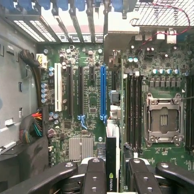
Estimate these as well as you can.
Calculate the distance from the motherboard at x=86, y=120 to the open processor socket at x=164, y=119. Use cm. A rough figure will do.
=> 15 cm
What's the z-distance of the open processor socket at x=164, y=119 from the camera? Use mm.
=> 295 mm
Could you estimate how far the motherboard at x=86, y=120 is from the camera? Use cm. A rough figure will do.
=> 30 cm
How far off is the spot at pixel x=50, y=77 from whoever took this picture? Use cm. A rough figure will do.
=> 30 cm
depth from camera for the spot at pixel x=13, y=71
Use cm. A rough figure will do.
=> 23 cm
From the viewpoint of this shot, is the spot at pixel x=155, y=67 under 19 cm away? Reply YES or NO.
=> NO
